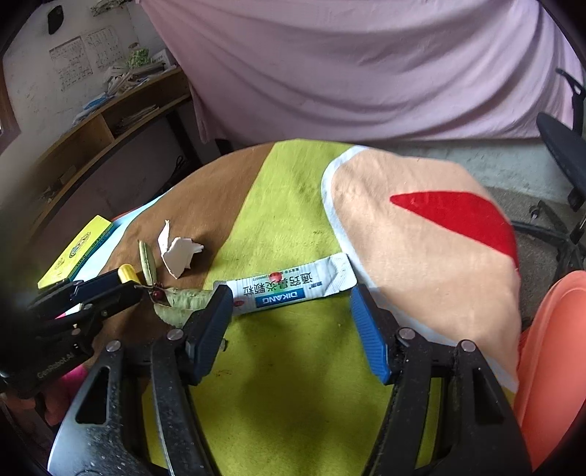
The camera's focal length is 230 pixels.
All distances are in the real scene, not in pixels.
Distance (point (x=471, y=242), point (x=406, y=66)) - 804 mm
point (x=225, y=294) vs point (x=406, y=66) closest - point (x=225, y=294)
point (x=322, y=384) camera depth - 84 mm
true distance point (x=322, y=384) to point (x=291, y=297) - 50 mm
